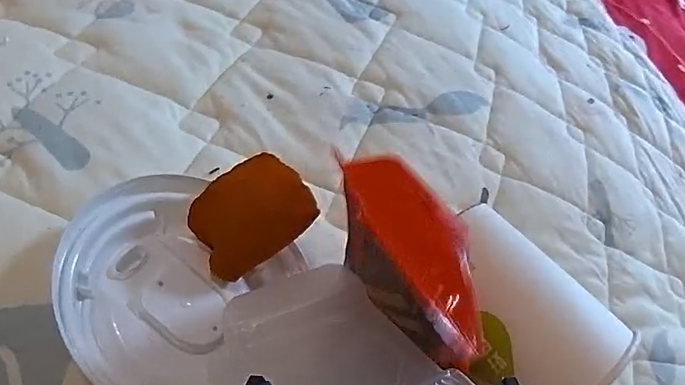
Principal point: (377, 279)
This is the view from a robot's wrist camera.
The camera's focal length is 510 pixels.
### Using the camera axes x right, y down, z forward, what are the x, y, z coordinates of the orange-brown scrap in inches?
(-1.8, -0.6, 6.9)

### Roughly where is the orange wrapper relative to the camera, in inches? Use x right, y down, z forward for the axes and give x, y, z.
(0.2, 0.0, 4.5)

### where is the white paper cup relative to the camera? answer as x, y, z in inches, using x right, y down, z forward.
(2.2, 0.8, 6.6)

